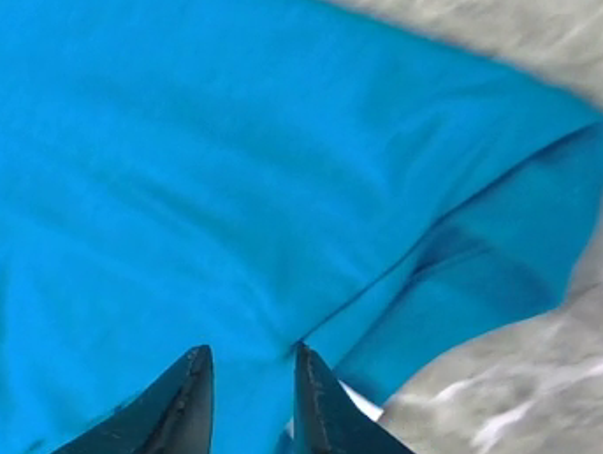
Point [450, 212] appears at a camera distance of 17.4 centimeters.
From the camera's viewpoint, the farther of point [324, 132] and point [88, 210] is point [88, 210].
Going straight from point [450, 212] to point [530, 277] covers 2.5 centimeters.
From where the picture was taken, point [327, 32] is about 16.9 centimeters away.
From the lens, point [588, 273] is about 16.8 centimeters away.
